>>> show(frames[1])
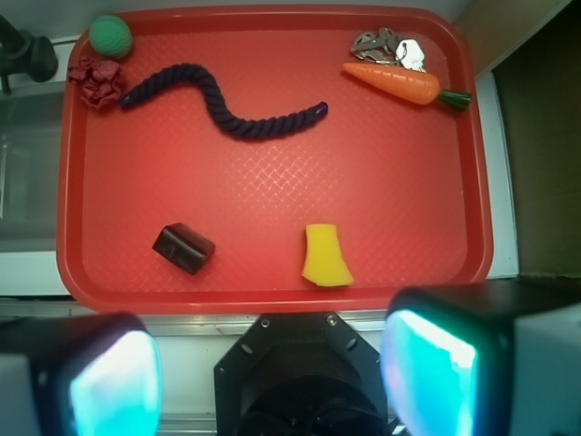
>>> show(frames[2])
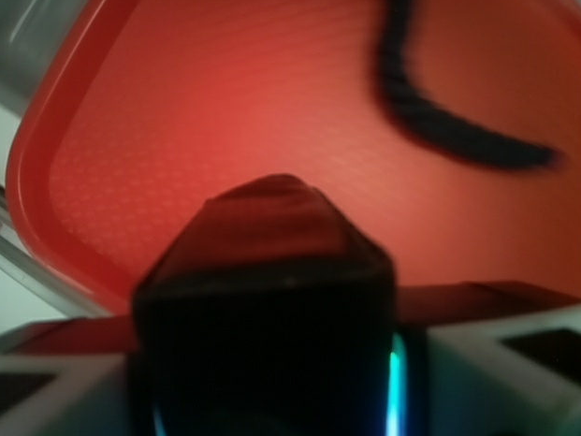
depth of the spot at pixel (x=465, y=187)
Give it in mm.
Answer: approx. 180 mm
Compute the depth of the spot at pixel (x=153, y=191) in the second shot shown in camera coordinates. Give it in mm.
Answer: approx. 178 mm
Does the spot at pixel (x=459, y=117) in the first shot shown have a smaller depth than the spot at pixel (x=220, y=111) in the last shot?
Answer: no
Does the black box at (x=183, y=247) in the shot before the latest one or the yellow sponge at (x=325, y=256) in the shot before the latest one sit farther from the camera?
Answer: the yellow sponge
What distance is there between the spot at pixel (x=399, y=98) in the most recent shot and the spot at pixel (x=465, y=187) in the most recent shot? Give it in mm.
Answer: approx. 64 mm
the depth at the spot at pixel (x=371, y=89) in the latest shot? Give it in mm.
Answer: approx. 178 mm
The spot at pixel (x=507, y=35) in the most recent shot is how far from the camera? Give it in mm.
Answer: approx. 176 mm
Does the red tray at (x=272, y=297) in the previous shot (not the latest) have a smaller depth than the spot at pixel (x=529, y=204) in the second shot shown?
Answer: no
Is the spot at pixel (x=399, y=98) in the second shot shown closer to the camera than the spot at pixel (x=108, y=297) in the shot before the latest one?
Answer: yes
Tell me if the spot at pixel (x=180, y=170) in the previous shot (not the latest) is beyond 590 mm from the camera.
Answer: no
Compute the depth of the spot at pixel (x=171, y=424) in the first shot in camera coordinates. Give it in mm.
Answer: approx. 270 mm
